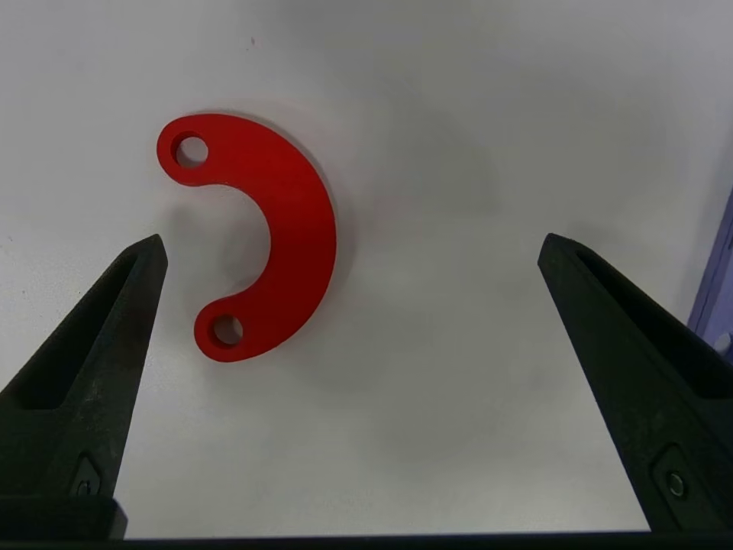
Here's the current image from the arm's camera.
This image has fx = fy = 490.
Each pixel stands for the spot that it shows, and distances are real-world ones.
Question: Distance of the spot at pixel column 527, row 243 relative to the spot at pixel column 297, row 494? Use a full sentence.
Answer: Taking depth into account, the spot at pixel column 297, row 494 and the spot at pixel column 527, row 243 are 10 cm apart.

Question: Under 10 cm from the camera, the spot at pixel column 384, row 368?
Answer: no

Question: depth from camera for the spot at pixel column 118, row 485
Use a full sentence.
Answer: The spot at pixel column 118, row 485 has a depth from the camera of 14 cm.

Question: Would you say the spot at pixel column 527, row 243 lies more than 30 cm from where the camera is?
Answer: no

